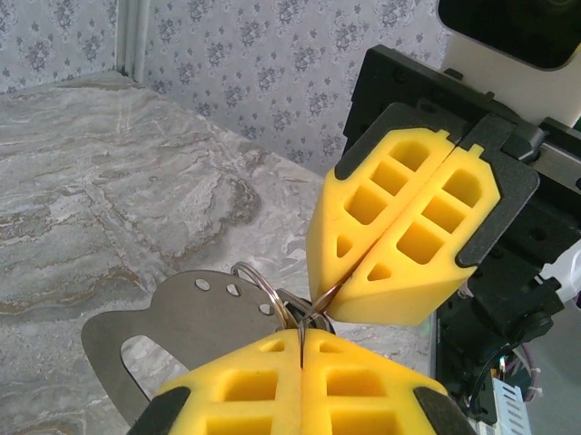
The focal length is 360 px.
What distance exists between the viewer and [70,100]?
58.8cm

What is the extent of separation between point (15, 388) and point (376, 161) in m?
0.324

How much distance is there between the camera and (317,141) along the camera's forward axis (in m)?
0.741

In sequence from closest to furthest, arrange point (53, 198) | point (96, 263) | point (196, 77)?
point (96, 263)
point (53, 198)
point (196, 77)

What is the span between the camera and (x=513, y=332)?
0.380m

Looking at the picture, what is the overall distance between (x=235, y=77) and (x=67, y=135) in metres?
0.344

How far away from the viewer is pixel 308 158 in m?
0.765

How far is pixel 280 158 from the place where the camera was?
68.3cm

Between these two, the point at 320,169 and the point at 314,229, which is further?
the point at 320,169

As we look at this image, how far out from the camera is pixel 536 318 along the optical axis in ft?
1.199

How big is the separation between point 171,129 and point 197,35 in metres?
0.230

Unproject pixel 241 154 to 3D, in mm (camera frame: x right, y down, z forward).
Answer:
(-97, -115, 643)

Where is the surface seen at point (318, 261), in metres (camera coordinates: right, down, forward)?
(0.007, 0.013, 0.107)

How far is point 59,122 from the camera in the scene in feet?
1.747

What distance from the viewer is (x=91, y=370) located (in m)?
0.297

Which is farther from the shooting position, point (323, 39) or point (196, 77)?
point (196, 77)

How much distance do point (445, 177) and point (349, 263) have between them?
40mm
